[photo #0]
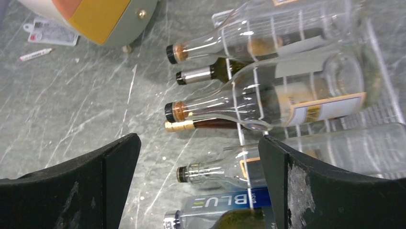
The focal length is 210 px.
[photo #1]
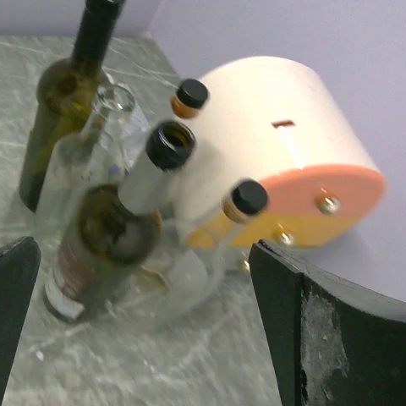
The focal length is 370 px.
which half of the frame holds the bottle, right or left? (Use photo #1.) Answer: left
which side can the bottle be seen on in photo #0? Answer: right
